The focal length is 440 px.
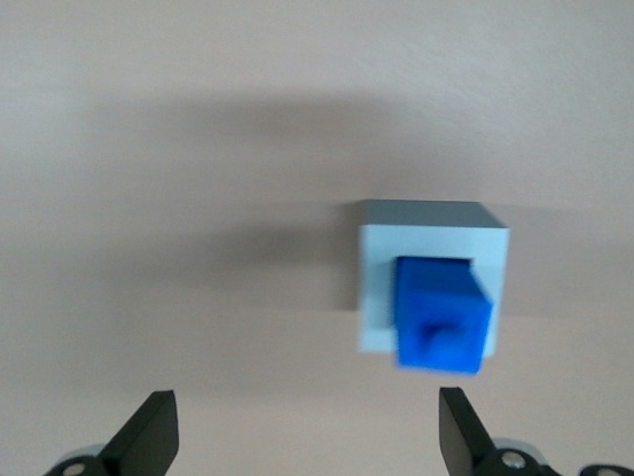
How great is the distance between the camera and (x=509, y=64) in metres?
0.321

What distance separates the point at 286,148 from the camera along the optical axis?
358 millimetres

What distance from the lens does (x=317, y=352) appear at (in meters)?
0.404

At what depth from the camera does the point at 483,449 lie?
0.333 feet

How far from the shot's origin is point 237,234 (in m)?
0.382

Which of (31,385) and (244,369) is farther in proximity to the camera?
(31,385)

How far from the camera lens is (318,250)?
377mm

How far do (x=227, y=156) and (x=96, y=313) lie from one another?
7.74 inches

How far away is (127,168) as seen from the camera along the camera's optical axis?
14.84 inches

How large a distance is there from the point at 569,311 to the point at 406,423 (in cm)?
17.9

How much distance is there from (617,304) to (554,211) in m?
0.101

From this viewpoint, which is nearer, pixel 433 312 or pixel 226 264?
pixel 433 312

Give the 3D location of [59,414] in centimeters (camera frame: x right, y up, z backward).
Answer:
(-25.7, -17.7, -45.4)

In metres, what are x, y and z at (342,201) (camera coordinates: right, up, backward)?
(0.021, 0.030, -0.364)

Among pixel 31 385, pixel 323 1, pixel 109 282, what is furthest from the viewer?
pixel 31 385

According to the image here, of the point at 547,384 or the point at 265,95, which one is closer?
the point at 265,95

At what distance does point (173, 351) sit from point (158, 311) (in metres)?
0.042

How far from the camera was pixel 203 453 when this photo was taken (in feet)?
1.466

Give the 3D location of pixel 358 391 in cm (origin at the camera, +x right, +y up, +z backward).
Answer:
(3.9, -14.3, -41.0)

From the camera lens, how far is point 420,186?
0.353 meters

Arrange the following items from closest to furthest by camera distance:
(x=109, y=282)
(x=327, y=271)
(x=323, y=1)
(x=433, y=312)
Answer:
(x=433, y=312), (x=323, y=1), (x=327, y=271), (x=109, y=282)

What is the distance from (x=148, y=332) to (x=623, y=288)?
1.375 feet

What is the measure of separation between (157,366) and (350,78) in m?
0.314
